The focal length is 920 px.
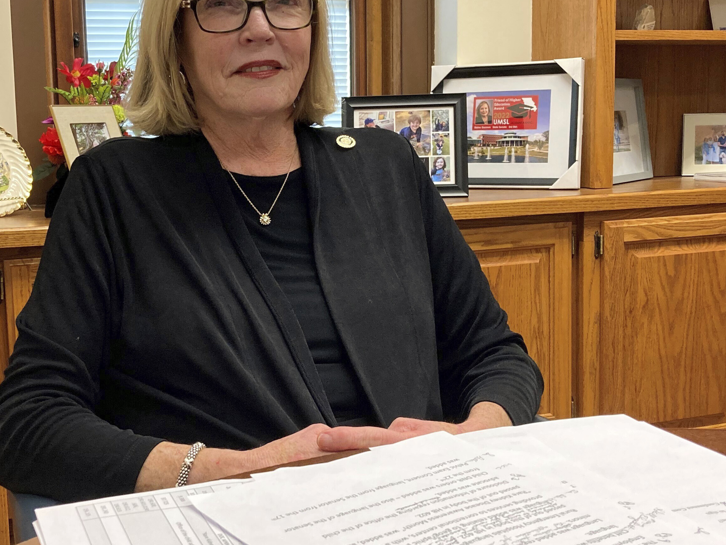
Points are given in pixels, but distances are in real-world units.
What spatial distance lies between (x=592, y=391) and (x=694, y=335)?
1.09 feet

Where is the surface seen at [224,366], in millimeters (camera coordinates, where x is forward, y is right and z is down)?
(1183, -180, 122)

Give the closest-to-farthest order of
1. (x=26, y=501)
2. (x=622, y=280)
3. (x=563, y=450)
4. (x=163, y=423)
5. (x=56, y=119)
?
(x=563, y=450) → (x=26, y=501) → (x=163, y=423) → (x=56, y=119) → (x=622, y=280)

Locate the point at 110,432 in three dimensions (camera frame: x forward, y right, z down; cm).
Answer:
(105, -29, 19)

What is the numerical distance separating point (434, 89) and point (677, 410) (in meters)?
1.09

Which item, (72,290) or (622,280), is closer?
(72,290)

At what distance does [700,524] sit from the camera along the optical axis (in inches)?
25.3

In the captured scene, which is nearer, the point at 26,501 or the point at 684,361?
the point at 26,501

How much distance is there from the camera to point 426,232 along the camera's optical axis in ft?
4.77

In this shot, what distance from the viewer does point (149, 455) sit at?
1.03m

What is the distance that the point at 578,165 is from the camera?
2.56 m

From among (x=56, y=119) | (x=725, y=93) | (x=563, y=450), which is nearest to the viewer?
(x=563, y=450)

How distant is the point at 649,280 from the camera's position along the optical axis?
2.45 meters

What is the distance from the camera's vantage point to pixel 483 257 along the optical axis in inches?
89.5

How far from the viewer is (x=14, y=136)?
7.44 ft

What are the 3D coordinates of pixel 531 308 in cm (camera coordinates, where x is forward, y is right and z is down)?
(234, 42, 9)

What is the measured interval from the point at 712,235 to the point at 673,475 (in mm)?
1922

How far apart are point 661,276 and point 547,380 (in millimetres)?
413

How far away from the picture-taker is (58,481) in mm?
1019

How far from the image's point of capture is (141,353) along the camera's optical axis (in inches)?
47.0

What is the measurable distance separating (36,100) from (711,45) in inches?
82.6

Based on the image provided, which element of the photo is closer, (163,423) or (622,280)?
(163,423)

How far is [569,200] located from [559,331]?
334 mm
